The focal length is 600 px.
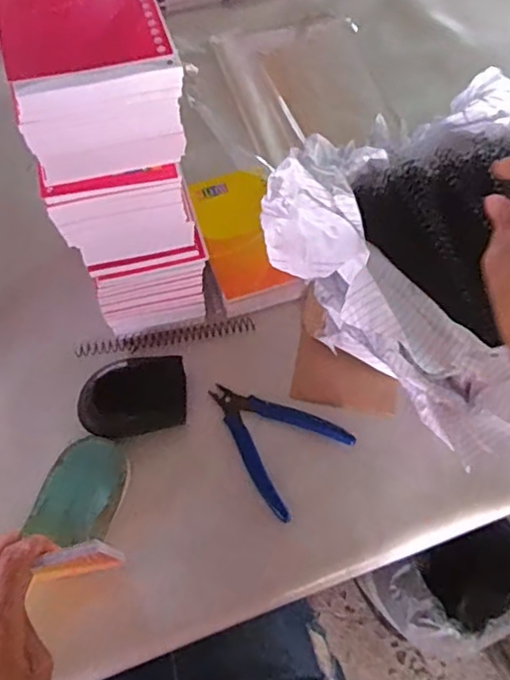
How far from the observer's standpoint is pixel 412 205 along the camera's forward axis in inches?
19.55

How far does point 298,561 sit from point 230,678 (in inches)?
6.95

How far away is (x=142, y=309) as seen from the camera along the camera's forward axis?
1.548 feet

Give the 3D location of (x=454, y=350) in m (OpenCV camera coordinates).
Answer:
(0.149, 0.008, 0.450)

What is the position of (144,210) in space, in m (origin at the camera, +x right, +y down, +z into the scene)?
(-0.071, -0.083, 0.383)

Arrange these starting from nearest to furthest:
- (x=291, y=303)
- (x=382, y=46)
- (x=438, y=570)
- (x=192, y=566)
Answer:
(x=192, y=566)
(x=291, y=303)
(x=382, y=46)
(x=438, y=570)

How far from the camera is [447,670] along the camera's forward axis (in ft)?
3.633

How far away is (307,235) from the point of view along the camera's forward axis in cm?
48.2

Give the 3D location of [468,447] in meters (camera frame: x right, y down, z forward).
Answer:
(0.168, 0.085, 0.473)

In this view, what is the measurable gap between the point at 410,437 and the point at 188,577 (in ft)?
0.684

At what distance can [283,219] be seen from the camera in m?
0.478

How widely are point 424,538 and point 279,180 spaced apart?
30.8 centimetres

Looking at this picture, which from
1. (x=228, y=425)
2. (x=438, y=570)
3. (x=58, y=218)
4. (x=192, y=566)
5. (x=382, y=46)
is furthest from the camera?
(x=438, y=570)

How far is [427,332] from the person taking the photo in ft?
1.497

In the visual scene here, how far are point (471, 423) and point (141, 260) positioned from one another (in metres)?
0.288

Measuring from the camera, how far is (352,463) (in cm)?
48.4

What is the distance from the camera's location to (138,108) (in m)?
0.308

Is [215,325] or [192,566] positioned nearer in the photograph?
[192,566]

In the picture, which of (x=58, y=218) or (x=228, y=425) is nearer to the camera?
(x=58, y=218)

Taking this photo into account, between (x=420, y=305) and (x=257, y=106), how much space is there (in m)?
0.317

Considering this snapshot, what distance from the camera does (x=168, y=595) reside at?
43.5 cm

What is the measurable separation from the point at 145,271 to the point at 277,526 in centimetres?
21.8

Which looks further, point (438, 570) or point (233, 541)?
point (438, 570)
